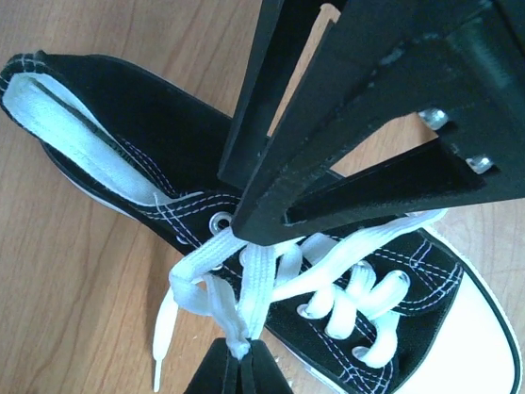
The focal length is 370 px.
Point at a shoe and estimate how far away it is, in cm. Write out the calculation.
Pixel: (385, 313)
Endpoints: (63, 173), (518, 391)
Size in the image = sqrt((518 - 63)^2 + (391 - 173)^2) = 505 px
True size ≈ 21.9 cm
Distance from the camera = focal length * true size / size in the image = 370 * 21.9 / 505 = 16.0 cm
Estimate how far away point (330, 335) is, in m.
0.151
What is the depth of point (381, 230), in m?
0.141
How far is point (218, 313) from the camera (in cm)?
10.3
